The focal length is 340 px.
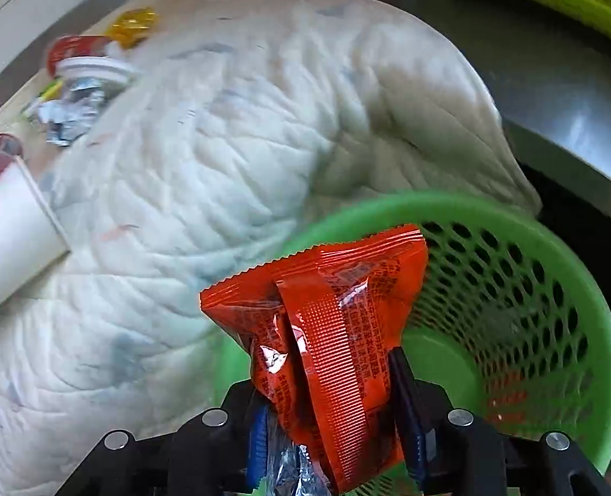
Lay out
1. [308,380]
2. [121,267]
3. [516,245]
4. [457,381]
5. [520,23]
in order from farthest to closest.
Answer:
[457,381] > [520,23] > [516,245] > [121,267] > [308,380]

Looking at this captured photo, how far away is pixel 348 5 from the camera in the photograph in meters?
0.284

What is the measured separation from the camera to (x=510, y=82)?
0.194 metres

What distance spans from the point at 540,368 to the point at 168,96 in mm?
393

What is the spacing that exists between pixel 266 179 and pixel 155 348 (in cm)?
13.0

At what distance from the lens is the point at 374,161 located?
27.4 centimetres

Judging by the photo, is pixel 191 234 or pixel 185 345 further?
pixel 185 345

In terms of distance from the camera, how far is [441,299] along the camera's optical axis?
326 mm

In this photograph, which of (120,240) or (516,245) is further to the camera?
(516,245)

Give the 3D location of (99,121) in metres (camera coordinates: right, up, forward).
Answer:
(-0.207, 0.129, 0.273)

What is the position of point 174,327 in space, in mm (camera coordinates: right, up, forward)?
(-86, -50, 203)

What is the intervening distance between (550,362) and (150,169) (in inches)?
13.12

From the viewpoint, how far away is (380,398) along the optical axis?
9.3 centimetres

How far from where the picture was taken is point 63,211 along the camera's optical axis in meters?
0.213

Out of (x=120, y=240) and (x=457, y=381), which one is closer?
(x=120, y=240)

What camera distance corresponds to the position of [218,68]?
253 mm

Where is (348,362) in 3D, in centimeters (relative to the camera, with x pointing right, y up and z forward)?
(1.2, -3.3, 9.2)

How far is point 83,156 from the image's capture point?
24.5 centimetres

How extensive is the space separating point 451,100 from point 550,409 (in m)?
0.247

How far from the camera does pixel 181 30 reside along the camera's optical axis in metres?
0.358

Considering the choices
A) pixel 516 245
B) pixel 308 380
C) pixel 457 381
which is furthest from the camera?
pixel 457 381

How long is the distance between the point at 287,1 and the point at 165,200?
306 mm

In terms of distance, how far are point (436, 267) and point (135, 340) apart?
0.814 ft
